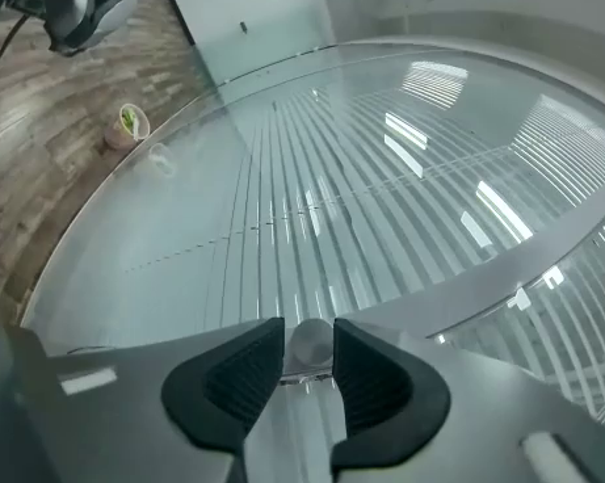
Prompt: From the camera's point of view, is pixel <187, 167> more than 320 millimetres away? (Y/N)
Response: Y

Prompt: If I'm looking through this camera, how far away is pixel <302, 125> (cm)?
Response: Around 42.2 centimetres.

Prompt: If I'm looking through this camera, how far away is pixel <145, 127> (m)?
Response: Its depth is about 1.206 metres.

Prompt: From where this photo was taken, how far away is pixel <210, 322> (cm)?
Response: The camera is 19.5 centimetres from pixel <210, 322>.

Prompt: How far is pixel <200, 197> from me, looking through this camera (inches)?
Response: Estimated at 14.5 inches.

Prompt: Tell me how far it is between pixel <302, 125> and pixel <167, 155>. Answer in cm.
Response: approx 60.3 centimetres

